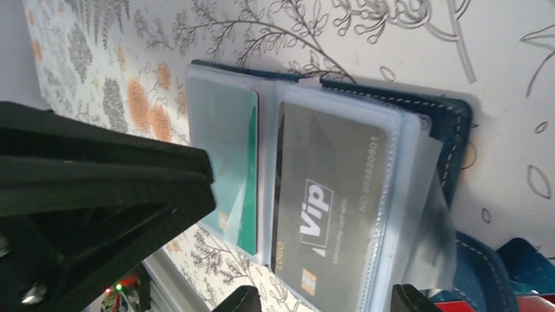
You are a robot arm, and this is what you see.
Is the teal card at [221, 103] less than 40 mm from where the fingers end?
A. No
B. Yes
A
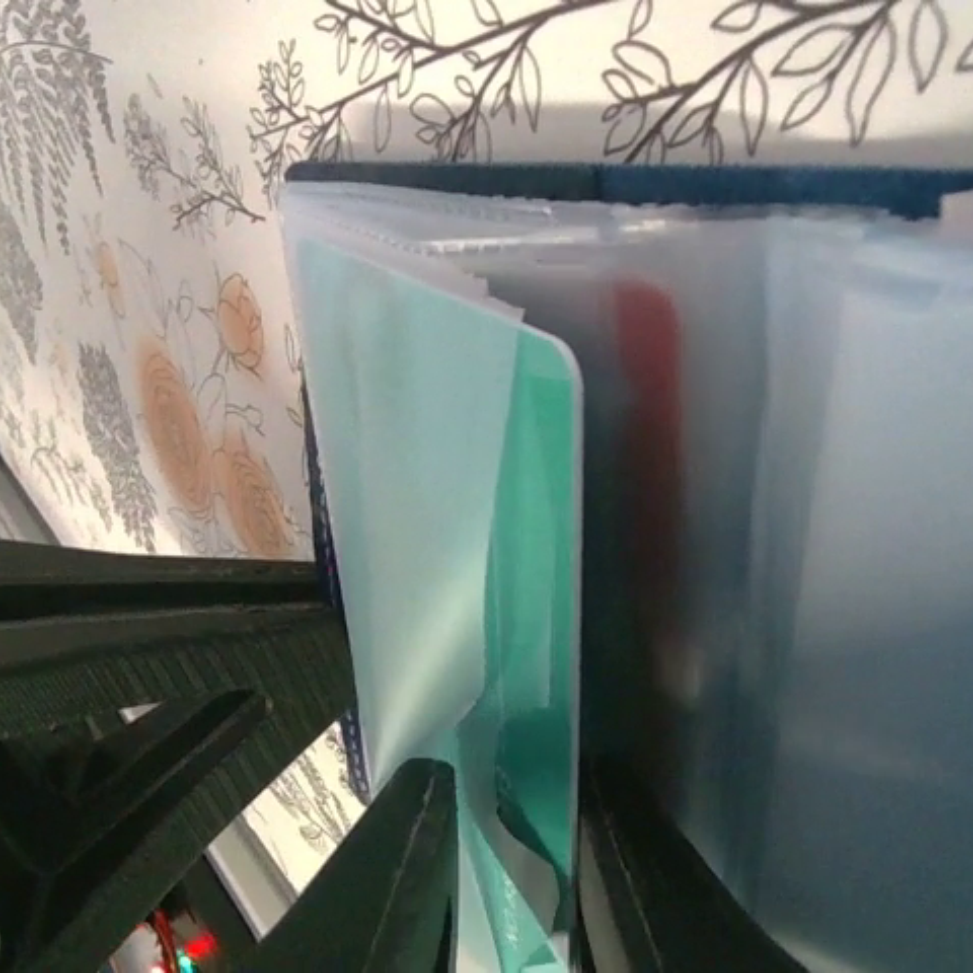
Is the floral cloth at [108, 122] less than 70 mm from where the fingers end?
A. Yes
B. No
B
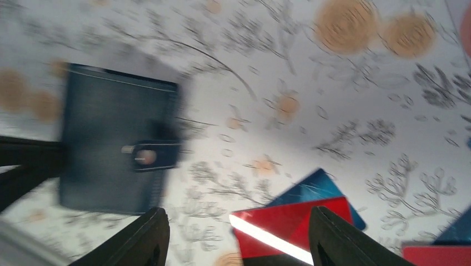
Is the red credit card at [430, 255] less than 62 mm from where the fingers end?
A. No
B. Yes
A
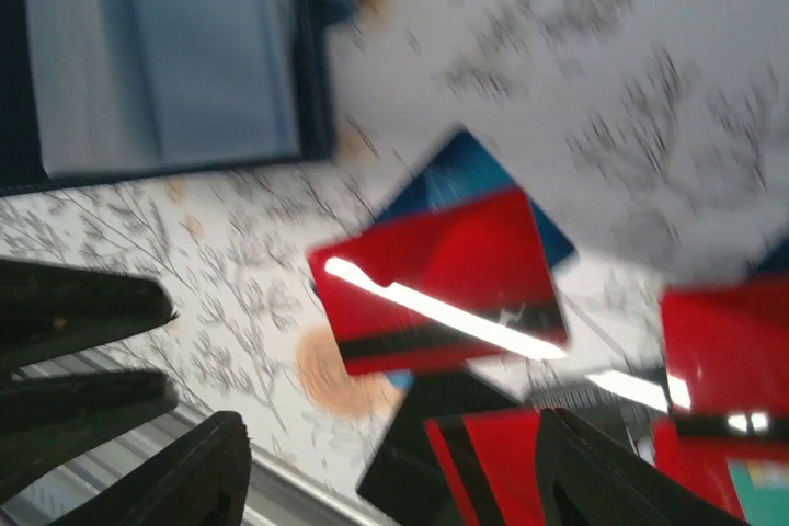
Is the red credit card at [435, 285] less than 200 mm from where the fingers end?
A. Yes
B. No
A
